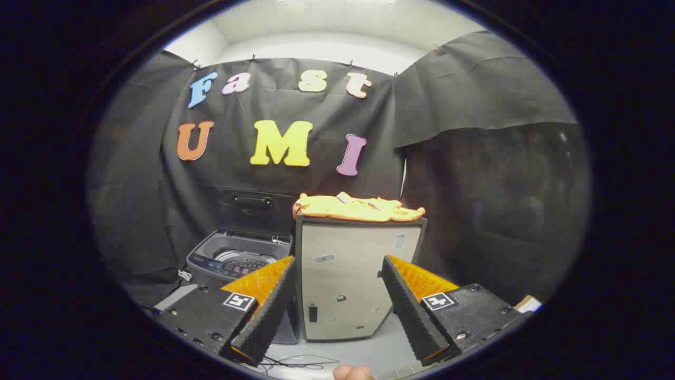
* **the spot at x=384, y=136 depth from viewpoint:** 106.2 cm
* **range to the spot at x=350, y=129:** 103.4 cm
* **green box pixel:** not found
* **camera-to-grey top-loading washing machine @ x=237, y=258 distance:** 59.7 cm
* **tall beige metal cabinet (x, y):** x=348, y=279
